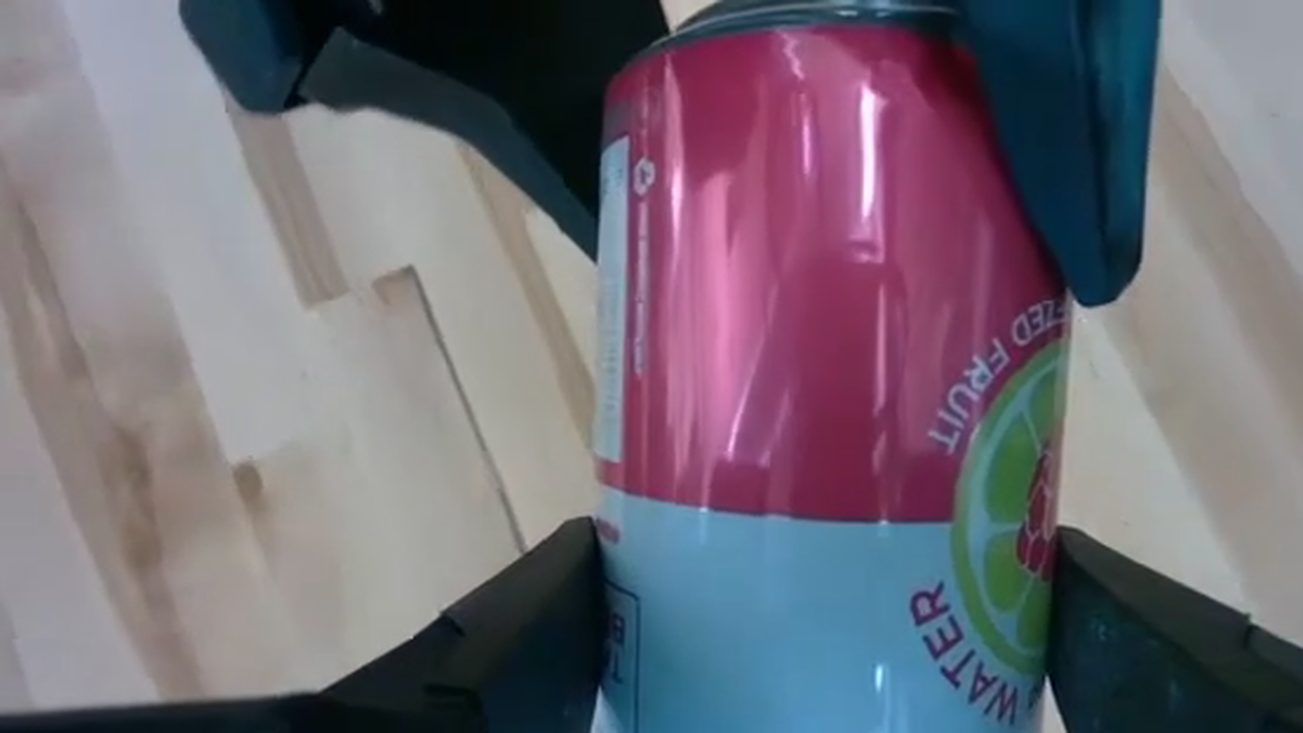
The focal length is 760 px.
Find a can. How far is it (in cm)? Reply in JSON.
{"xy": [836, 306], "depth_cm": 8.0}
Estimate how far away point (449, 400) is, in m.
0.273
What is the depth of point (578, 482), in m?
0.269
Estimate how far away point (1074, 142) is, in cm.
7.5
